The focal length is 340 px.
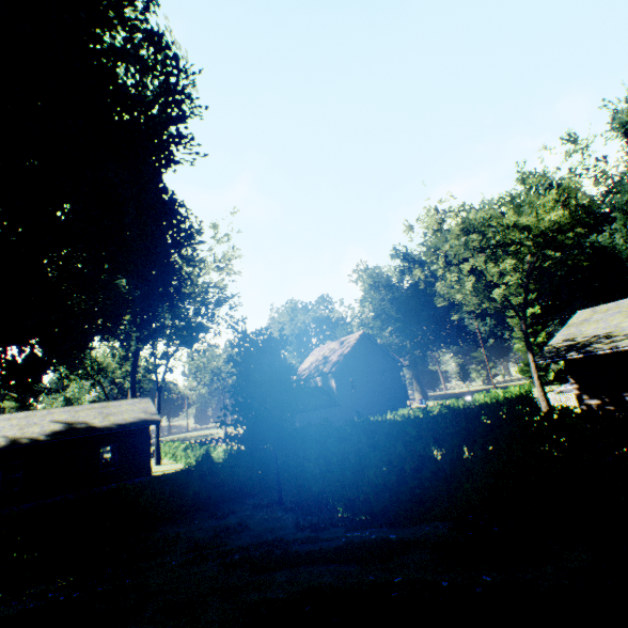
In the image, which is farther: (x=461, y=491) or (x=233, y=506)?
(x=233, y=506)

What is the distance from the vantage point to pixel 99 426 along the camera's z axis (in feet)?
74.0

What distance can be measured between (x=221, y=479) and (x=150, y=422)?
8.85 meters

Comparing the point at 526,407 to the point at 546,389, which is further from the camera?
the point at 546,389

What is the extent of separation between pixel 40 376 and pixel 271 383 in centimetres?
1481

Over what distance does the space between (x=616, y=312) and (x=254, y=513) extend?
62.3 feet

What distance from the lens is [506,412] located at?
9.63m

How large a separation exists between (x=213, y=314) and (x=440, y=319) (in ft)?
177

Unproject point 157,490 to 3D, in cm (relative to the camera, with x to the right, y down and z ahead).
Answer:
(-727, 819, 1589)

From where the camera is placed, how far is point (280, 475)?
17.0m

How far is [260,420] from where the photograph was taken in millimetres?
16126

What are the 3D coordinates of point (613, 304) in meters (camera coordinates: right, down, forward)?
(15.09, -0.48, 17.57)

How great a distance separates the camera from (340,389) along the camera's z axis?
37.8 metres

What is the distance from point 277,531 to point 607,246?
58445mm

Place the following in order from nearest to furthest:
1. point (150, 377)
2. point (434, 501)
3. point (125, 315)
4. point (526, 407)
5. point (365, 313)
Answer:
1. point (434, 501)
2. point (125, 315)
3. point (526, 407)
4. point (150, 377)
5. point (365, 313)

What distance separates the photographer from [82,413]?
81.4ft

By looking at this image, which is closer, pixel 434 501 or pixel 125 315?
pixel 434 501

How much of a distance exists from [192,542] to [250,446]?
406cm

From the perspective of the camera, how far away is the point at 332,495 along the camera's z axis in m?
14.2

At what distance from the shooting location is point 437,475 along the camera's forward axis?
9668mm

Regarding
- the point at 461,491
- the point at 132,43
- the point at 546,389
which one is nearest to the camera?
the point at 461,491

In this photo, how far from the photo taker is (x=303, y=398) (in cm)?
3632

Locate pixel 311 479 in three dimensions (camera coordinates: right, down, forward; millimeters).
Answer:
(-126, 6961, 14608)
